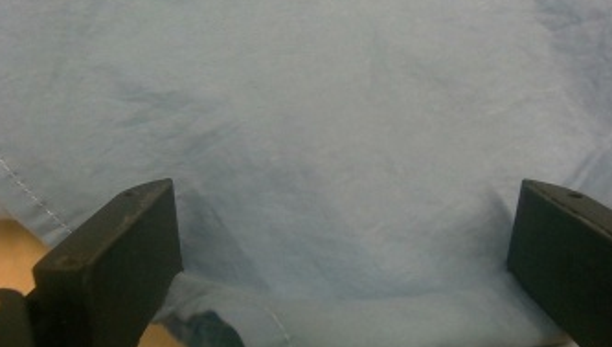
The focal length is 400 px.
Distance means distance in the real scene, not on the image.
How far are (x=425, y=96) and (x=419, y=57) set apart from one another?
18mm

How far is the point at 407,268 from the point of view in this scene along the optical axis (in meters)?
0.107

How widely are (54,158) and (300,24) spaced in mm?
96

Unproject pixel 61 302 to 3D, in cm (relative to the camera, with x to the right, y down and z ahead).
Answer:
(-3.7, 1.9, 6.0)

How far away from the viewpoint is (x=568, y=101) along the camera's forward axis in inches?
5.94

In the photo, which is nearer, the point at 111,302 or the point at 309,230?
the point at 111,302

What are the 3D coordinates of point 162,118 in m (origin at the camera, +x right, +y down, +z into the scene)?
(-0.044, -0.017, 0.124)

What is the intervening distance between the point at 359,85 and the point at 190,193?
0.070m

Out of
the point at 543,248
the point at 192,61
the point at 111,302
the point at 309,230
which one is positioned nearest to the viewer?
the point at 111,302

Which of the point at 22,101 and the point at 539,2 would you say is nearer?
the point at 22,101

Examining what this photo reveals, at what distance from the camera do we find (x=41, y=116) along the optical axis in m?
0.117

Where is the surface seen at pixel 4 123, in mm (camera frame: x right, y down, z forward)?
(-86, -14, 114)

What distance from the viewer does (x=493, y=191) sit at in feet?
0.414

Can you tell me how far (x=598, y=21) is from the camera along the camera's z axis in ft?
0.537

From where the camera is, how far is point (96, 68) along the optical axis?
12.9 centimetres

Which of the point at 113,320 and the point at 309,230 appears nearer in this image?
the point at 113,320

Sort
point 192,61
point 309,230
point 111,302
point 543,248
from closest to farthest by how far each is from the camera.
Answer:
point 111,302
point 543,248
point 309,230
point 192,61

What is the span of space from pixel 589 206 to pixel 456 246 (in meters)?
0.038

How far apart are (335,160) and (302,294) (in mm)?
43

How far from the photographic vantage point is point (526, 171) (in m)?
0.134

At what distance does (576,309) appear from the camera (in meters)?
0.077

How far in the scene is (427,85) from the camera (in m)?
0.148

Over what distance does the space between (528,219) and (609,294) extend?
0.079ft
